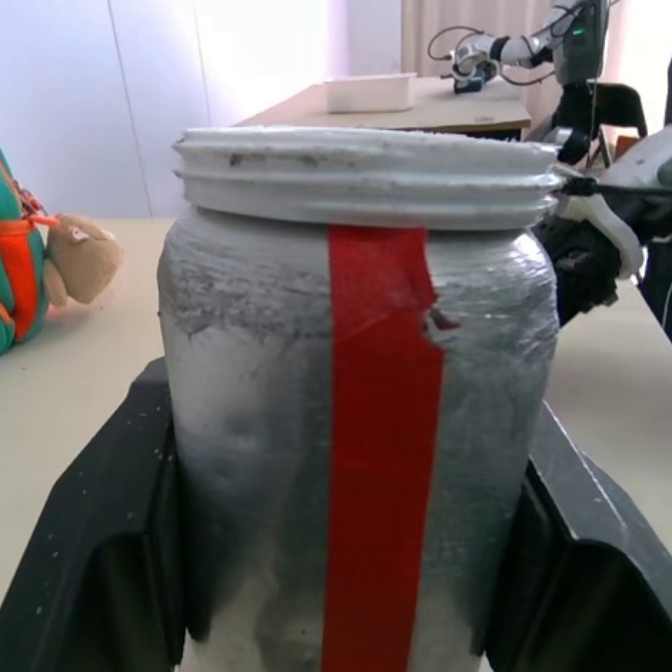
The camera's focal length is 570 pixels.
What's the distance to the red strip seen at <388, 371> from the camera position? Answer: 5.6 cm.
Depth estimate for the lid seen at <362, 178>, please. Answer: 5.5 cm.
